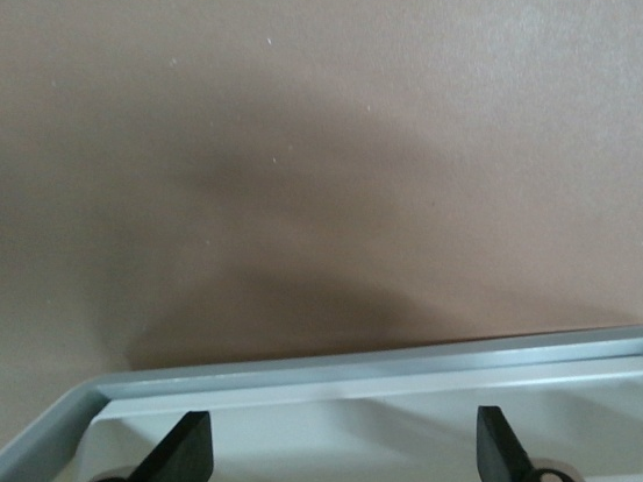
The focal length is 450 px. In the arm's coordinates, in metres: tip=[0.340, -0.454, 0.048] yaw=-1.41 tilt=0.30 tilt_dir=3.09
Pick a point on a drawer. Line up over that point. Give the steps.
Drawer: pixel (384, 366)
Where the gripper would land: (347, 419)
Error right in the image ≈ 0.012 m
Error up in the image ≈ -0.002 m
Image right, in the arm's axes = (cos(yaw), sin(yaw)) = (cos(-1.41), sin(-1.41)) = (0.160, -0.987)
Image up, in the arm's axes = (-sin(yaw), cos(yaw)) = (0.987, 0.160)
Move = error right × image right + error up × image up = 0.012 × (0.160, -0.987) + (-0.002) × (0.987, 0.160) = (0.000, -0.012) m
Target = tip + move = (0.340, -0.454) + (0.000, -0.012) = (0.340, -0.466) m
Length of the move = √(0.000² + (-0.012)²) = 0.012 m
Lined up before moving (within 0.02 m)? 0.012 < 0.02, so yes
